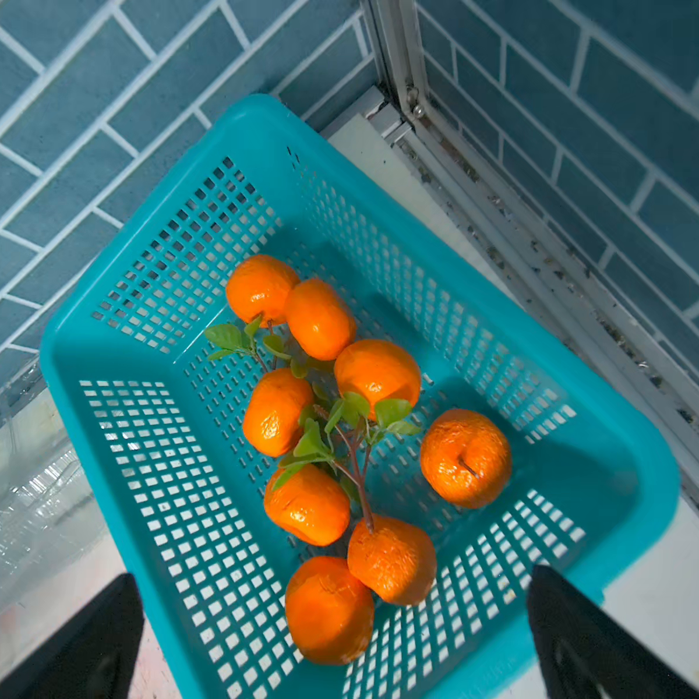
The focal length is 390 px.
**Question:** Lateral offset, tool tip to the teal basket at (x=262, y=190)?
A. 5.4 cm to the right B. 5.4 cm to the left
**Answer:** B. 5.4 cm to the left

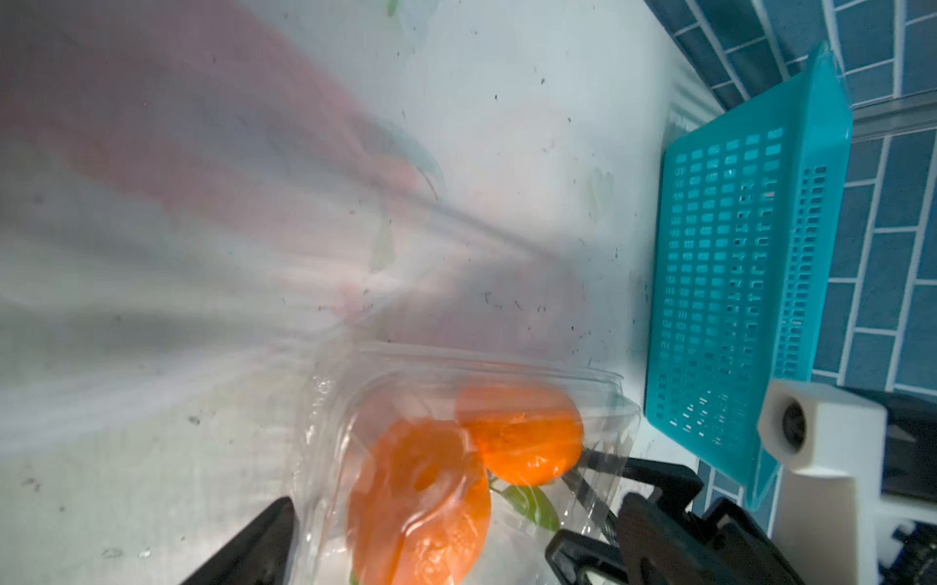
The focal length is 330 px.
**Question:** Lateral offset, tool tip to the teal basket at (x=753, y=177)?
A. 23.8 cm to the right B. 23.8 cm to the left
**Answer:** A. 23.8 cm to the right

